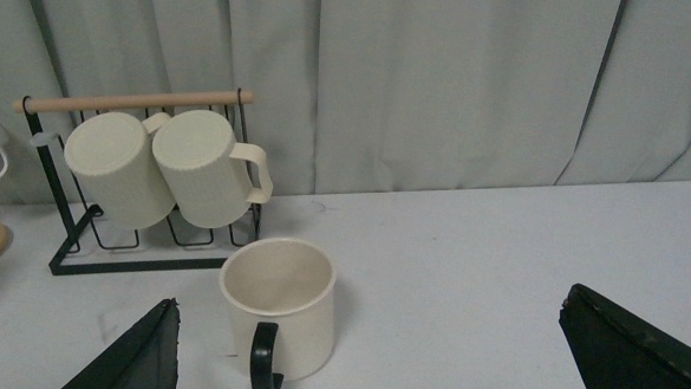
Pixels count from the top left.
Q1. How far should I advance the hand so its fingertips are level with the small white mug located at (x=106, y=151)? Tell me briefly.
A1. 12.2 in ahead.

Q2. What advance is still needed to bring the fingertips level with the cup located at (x=278, y=279)? Tell me briefly.
A2. That'd be 10.5 in.

Q3. Give the lateral move that would center the gripper on the small white mug located at (x=106, y=151). Tell me briefly.
A3. Something like 7.7 in left.

Q4. Which way, and how far, should the hand shift sideways to be centered on the cup located at (x=278, y=279)? Tell me briefly.
A4. Looks like 1.7 in left.

